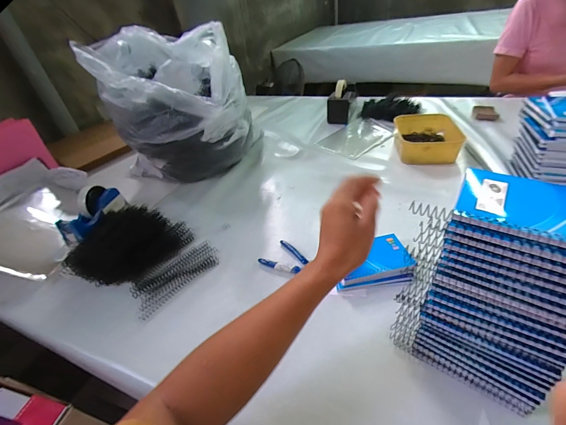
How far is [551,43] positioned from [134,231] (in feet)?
4.91

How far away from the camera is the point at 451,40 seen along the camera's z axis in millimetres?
2029

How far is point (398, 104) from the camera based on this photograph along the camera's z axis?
998mm

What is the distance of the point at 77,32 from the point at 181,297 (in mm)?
1002

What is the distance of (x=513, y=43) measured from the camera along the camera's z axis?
3.418 feet

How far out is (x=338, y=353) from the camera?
0.40 meters

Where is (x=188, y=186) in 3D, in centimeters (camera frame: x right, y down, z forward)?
(-27.7, -7.5, 82.6)

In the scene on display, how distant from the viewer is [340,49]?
2088 millimetres

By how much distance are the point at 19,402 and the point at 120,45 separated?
0.77m

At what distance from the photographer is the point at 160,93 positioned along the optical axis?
0.60 meters

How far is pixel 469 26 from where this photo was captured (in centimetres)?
213.9

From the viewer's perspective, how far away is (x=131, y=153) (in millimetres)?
1016

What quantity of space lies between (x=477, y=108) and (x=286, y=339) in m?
1.07

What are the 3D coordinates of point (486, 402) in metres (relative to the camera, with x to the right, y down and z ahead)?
(0.247, 0.231, 0.343)

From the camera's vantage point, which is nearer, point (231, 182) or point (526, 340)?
point (526, 340)

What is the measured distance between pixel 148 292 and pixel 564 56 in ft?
5.09

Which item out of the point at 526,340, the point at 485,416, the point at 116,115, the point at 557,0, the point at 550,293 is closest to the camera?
the point at 550,293

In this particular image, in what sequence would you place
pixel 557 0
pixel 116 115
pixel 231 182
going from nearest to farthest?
pixel 116 115
pixel 231 182
pixel 557 0

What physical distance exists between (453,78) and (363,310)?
8.219 ft

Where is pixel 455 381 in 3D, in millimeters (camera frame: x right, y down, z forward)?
(221, 218, 363)

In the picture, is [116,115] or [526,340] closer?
[526,340]

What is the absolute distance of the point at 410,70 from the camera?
2.25 meters
